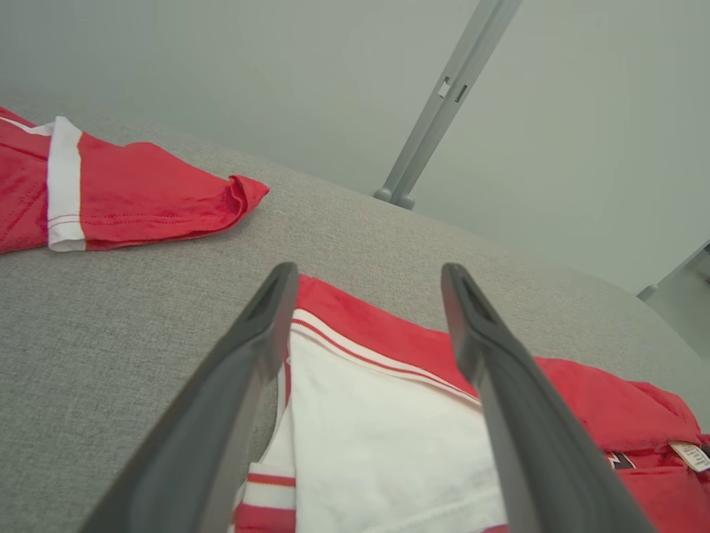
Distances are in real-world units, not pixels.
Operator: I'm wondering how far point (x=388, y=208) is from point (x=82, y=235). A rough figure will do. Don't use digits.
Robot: Three hundred seven millimetres
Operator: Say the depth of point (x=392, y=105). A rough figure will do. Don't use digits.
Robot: Six hundred seventy millimetres
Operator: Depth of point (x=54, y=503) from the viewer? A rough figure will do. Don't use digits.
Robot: One hundred thirty-eight millimetres
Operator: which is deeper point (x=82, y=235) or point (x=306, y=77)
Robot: Point (x=306, y=77)
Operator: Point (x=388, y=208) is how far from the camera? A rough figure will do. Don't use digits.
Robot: Four hundred thirty-four millimetres
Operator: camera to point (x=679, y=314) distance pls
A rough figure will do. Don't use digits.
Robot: One thousand nine hundred ninety-six millimetres
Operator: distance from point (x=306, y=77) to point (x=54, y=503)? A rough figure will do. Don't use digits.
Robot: Six hundred thirty-nine millimetres
